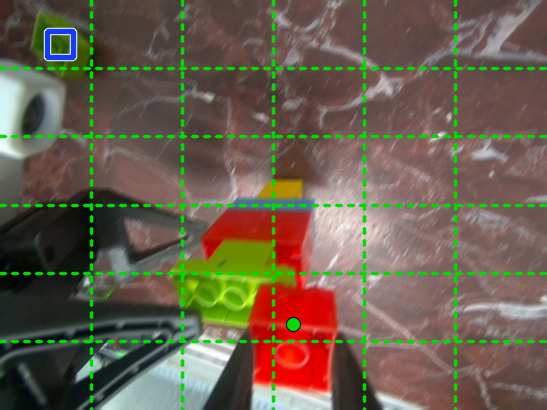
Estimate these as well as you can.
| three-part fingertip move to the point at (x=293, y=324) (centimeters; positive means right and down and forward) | 0.0, -1.4, -0.2 |
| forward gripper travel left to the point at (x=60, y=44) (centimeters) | 17.4 |
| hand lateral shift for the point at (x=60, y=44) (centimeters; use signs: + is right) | -19.5 |
